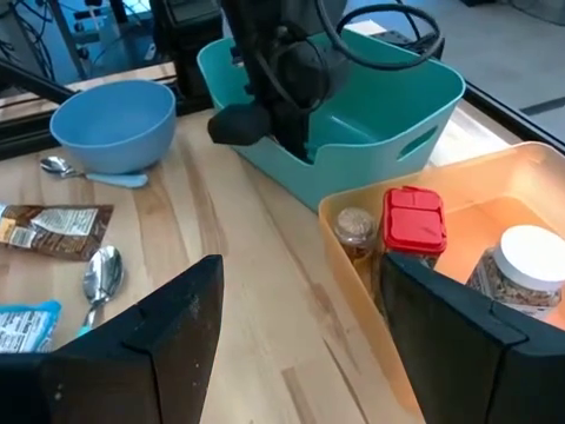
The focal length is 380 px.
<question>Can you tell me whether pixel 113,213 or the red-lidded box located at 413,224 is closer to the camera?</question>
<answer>red-lidded box located at 413,224</answer>
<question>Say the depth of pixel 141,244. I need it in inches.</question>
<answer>16.0</answer>
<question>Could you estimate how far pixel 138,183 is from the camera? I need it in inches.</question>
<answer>18.0</answer>
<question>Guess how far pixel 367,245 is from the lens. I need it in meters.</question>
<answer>0.337</answer>
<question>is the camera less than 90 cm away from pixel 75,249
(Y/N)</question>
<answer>Y</answer>
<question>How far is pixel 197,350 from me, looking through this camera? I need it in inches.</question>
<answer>3.1</answer>
